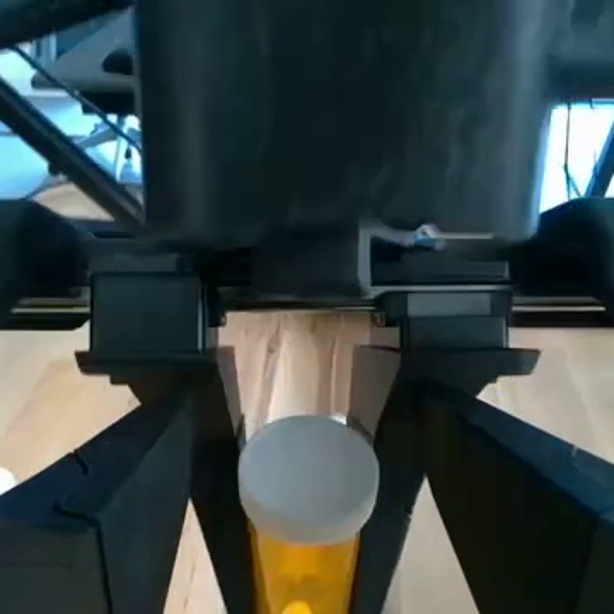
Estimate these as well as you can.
[request] How far away from the fingertips is the yellow-orange bottle near (309, 468)? Answer in centimetres. Digits only.
[reply] 1.4
